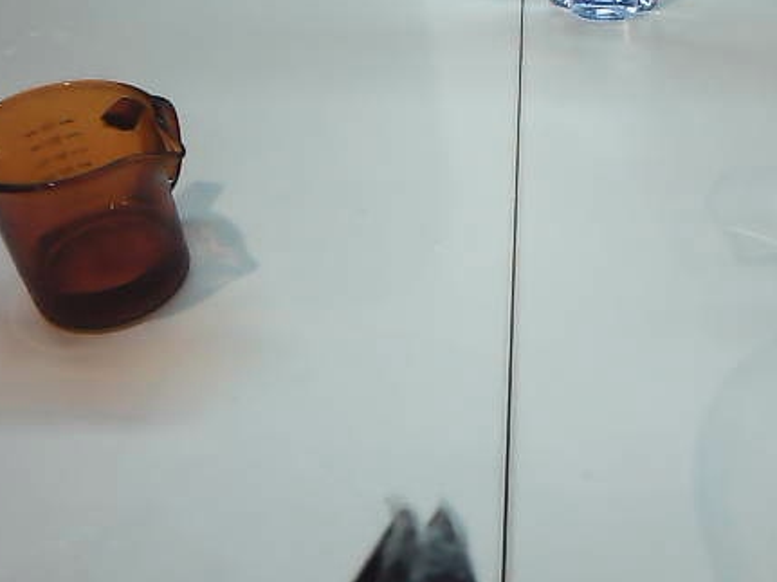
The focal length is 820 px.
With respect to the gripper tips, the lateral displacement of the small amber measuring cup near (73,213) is twelve centimetres left.
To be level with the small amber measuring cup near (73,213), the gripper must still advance fourteen centimetres.
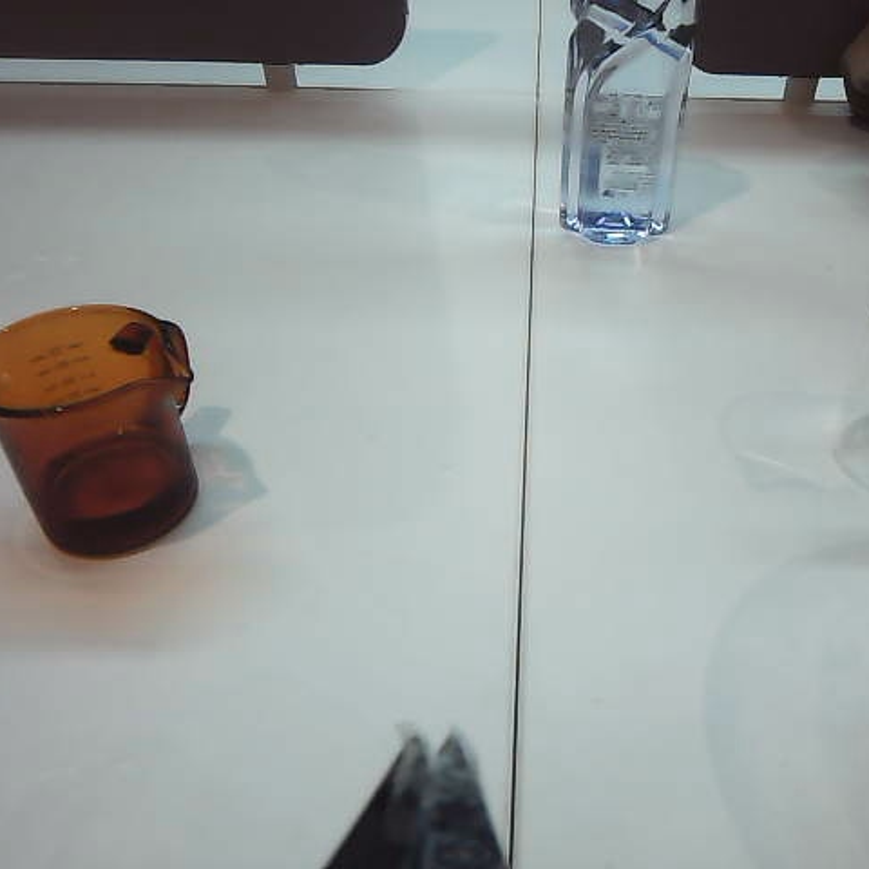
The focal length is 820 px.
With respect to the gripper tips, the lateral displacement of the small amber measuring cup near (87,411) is eleven centimetres left.
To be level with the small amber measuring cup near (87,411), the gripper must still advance fourteen centimetres.
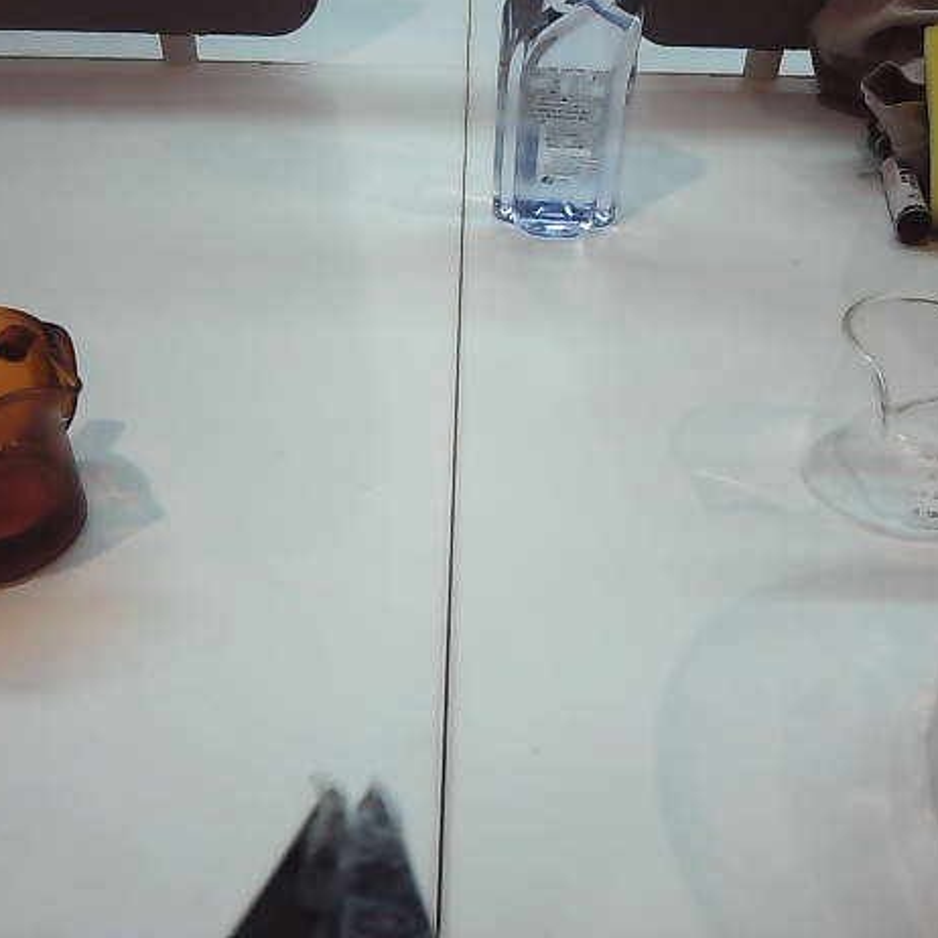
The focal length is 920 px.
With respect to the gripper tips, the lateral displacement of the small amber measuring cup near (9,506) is eleven centimetres left.
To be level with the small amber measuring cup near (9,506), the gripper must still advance fourteen centimetres.
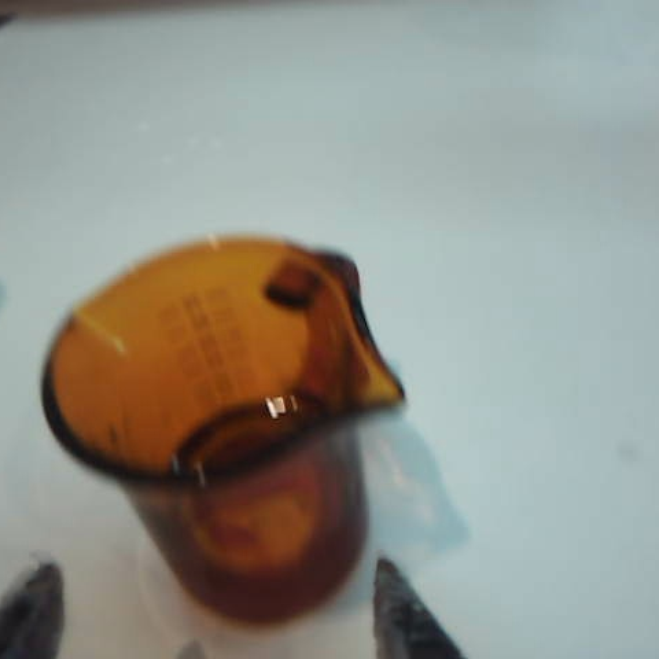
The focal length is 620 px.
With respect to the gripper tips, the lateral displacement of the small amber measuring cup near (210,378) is one centimetre left.
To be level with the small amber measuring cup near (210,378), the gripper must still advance six centimetres.
